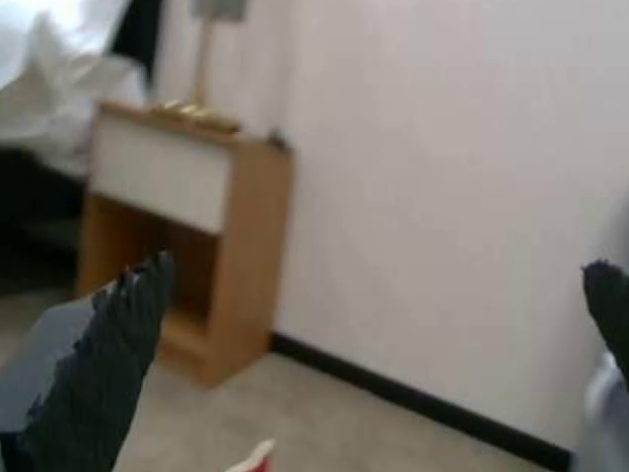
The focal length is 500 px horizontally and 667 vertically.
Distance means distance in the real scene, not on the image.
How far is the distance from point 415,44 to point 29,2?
85.9 centimetres

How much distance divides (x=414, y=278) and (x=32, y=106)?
913 millimetres

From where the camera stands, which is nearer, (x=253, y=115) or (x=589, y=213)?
(x=589, y=213)

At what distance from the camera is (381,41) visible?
4.317 ft

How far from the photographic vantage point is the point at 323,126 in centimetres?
138.3

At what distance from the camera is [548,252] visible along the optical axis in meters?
1.17

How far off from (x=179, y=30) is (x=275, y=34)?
0.32 meters

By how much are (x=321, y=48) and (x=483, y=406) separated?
32.95 inches

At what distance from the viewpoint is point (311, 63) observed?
139.3 centimetres

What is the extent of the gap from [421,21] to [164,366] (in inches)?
35.72

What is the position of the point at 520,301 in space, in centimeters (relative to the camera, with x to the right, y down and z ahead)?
(50.9, 12.3, 119.1)

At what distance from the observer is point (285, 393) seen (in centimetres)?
122.7

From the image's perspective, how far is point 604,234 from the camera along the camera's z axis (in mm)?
1117

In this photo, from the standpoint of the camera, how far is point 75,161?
48.27 inches

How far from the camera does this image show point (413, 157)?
50.70 inches

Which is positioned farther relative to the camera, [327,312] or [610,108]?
[327,312]

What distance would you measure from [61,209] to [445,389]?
3.457ft

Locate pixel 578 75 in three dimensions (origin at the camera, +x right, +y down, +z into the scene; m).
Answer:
(0.613, -0.278, 1.132)

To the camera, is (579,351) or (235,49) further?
(235,49)

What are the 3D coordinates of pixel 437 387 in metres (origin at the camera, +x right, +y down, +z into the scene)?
(0.324, 0.298, 1.270)

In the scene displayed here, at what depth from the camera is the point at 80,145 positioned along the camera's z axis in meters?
1.21
